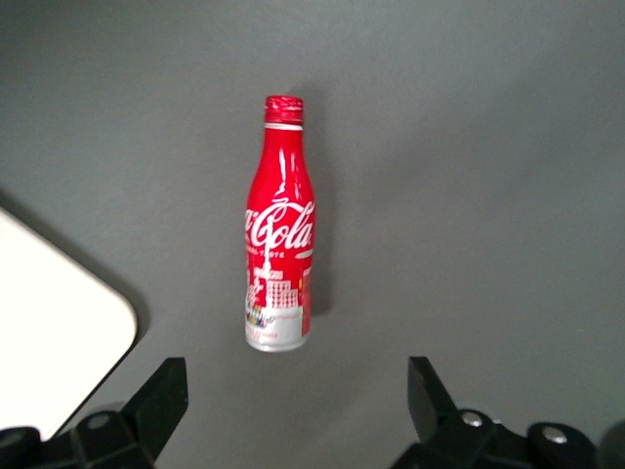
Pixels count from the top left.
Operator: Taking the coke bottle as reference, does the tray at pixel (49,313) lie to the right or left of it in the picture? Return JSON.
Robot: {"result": "left"}
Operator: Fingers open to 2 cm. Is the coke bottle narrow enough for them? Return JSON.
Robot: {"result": false}
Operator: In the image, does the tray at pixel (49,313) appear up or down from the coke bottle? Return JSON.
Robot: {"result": "down"}
